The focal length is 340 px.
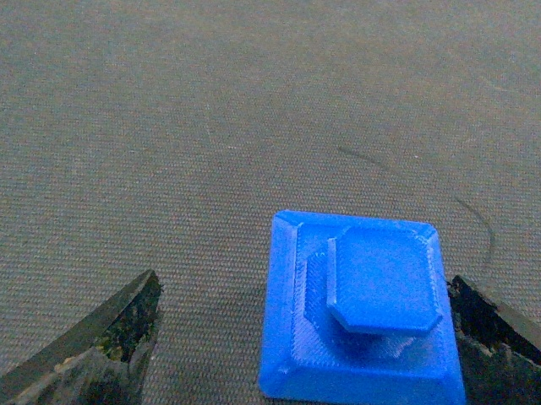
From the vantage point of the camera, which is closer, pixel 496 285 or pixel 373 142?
pixel 496 285

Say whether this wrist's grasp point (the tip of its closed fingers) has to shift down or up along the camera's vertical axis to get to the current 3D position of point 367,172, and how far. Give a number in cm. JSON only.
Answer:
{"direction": "up", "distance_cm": 4.4}

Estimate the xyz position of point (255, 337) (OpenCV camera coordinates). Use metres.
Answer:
(-0.009, 0.049, 0.132)

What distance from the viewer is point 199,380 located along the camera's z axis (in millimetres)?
123

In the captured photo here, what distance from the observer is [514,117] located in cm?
22.6

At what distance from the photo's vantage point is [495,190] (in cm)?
18.6

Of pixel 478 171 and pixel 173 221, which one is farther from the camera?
pixel 478 171

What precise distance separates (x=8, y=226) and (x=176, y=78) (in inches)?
5.15

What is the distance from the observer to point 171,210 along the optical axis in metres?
0.17

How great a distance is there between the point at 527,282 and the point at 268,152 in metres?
0.14

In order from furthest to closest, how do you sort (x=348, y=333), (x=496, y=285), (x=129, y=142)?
1. (x=129, y=142)
2. (x=496, y=285)
3. (x=348, y=333)

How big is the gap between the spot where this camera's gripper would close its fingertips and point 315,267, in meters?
0.03

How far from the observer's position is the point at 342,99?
8.76 inches

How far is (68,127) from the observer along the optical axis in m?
0.20

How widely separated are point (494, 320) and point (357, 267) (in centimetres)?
4.0

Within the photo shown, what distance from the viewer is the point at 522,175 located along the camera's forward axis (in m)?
0.20

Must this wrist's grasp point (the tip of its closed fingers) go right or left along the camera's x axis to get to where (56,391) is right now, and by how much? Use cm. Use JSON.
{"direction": "left", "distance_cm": 4.9}

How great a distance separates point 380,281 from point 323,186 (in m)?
0.12

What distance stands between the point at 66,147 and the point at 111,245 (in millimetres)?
73

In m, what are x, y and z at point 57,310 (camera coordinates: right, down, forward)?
(-0.090, 0.041, 0.138)

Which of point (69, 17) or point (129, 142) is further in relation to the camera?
point (69, 17)

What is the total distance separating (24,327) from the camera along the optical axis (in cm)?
13.4

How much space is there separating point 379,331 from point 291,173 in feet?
0.43

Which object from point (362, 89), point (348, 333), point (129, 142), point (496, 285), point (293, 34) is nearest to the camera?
point (348, 333)

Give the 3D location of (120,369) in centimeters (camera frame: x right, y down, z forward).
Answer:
(-3.5, 3.6, 7.6)

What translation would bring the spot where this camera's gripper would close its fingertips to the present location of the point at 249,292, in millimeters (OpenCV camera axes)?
(-21, 11, 43)

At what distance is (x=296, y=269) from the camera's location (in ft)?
0.25
